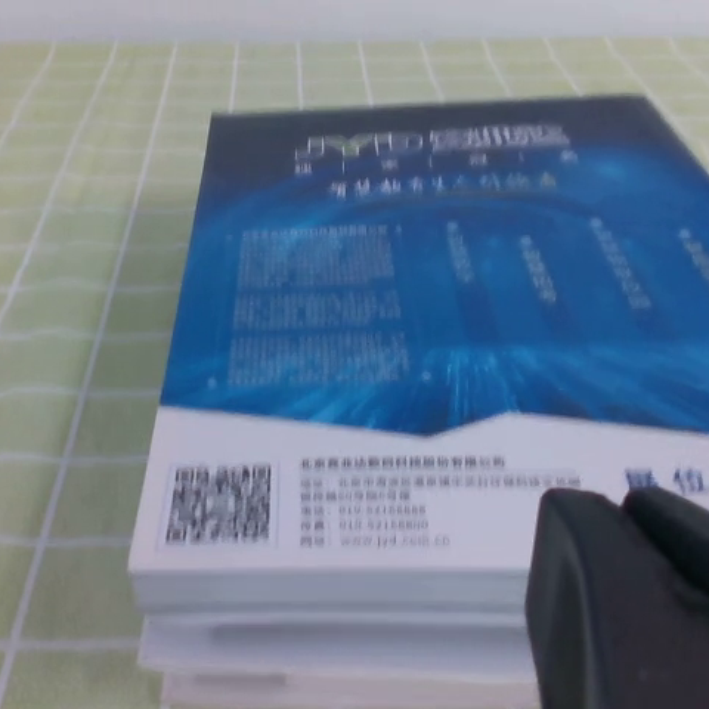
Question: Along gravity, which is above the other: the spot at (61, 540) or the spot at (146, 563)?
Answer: the spot at (146, 563)

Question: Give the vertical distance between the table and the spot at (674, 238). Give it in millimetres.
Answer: approx. 66 mm

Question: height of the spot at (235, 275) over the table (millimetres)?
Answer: approx. 60 mm

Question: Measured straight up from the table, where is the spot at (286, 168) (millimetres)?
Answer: approx. 62 mm

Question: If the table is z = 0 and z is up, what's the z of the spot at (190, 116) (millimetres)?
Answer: approx. 0 mm

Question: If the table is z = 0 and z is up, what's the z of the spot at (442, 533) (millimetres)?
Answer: approx. 59 mm

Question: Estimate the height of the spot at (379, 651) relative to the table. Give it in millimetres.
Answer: approx. 21 mm

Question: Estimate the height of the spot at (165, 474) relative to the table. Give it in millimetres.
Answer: approx. 58 mm

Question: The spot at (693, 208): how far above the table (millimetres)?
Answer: approx. 66 mm

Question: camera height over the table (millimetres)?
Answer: approx. 233 mm

